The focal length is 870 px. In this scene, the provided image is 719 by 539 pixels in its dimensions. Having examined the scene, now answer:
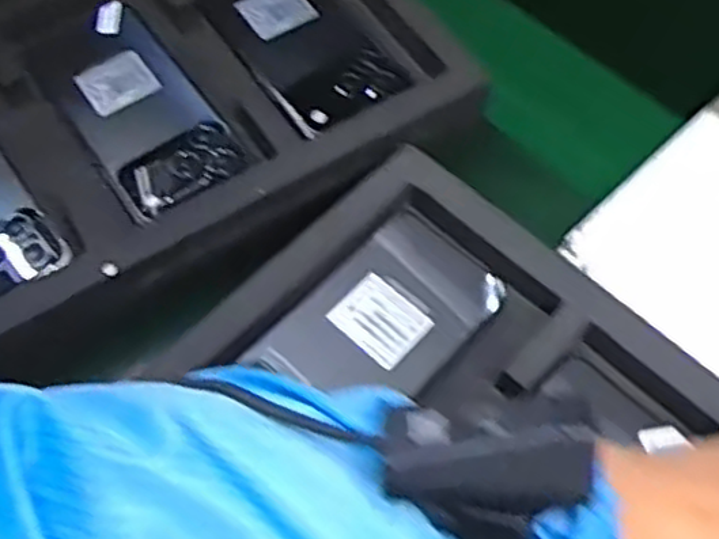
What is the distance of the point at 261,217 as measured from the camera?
48.9 centimetres

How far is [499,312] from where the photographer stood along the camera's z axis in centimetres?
45.2

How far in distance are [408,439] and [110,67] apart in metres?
0.355

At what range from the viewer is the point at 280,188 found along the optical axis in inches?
18.77

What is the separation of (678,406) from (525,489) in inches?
6.42

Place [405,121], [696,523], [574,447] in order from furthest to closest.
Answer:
[405,121] → [696,523] → [574,447]

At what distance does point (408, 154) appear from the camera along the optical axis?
0.481 meters

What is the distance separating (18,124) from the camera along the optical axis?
1.750 ft

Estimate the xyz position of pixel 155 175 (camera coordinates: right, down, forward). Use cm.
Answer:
(-11.8, -5.4, 49.2)

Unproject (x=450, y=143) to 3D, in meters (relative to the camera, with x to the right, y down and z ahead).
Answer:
(0.055, -0.078, 0.534)

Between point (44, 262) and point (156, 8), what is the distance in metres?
0.238

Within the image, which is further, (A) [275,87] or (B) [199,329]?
(A) [275,87]

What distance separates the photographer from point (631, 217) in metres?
0.526

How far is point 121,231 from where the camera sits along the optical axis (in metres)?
0.475

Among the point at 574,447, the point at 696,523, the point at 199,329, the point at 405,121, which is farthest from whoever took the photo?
the point at 405,121

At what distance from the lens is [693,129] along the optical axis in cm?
55.3

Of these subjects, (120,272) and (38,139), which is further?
(38,139)

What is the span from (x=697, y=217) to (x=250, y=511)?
0.351m

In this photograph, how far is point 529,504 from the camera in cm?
30.4

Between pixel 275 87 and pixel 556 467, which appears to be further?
pixel 275 87

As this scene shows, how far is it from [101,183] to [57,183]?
28 millimetres

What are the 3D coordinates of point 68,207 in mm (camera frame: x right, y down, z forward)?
(-172, -37, 500)

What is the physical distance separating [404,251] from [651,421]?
0.145 m
